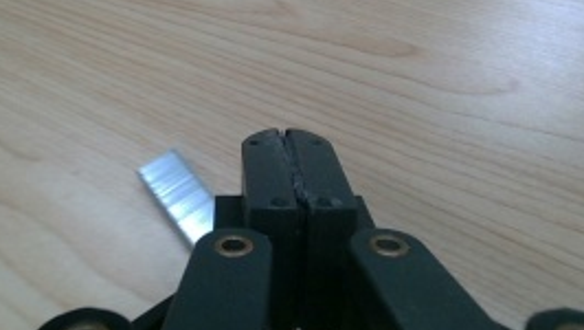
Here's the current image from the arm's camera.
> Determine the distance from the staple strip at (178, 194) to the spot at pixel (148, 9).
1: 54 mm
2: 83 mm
2: 83 mm
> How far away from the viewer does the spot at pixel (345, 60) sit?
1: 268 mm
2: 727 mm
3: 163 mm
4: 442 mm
3: 163 mm
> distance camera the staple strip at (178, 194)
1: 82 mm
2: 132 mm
2: 132 mm
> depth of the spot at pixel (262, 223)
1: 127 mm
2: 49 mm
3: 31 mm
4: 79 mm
4: 79 mm
